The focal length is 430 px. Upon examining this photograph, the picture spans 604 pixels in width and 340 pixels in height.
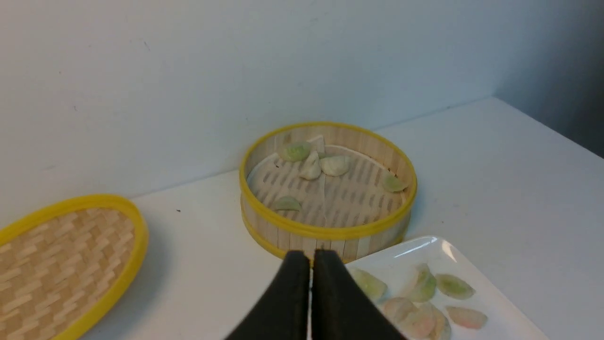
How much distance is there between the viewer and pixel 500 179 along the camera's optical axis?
0.751 meters

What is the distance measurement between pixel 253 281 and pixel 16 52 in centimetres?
37.5

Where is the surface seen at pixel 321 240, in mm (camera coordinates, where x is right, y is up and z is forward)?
(22, -82, 534)

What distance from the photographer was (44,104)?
0.513 meters

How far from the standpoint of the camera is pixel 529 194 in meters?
0.722

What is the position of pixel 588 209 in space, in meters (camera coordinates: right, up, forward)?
(0.465, -0.056, 0.699)

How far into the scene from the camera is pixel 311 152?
2.316ft

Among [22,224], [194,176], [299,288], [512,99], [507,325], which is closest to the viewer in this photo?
[299,288]

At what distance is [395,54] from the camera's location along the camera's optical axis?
0.756m

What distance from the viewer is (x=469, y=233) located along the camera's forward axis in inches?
25.17

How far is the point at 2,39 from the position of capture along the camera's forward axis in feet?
1.474

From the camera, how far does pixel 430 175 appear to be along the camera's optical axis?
0.748m

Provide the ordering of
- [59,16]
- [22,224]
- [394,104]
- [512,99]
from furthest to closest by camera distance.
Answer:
[512,99], [394,104], [22,224], [59,16]

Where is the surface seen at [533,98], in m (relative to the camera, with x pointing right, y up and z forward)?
(0.585, 0.196, 1.091)

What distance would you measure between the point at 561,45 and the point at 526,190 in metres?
0.480

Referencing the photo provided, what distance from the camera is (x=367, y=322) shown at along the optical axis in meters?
0.079

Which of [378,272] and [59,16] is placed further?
[378,272]

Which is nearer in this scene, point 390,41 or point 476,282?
point 476,282

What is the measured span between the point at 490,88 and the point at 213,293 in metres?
0.772

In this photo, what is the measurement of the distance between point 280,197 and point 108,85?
268mm

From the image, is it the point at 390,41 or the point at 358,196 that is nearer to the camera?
the point at 358,196

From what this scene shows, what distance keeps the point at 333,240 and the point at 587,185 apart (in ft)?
1.677

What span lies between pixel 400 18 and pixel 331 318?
0.709 metres
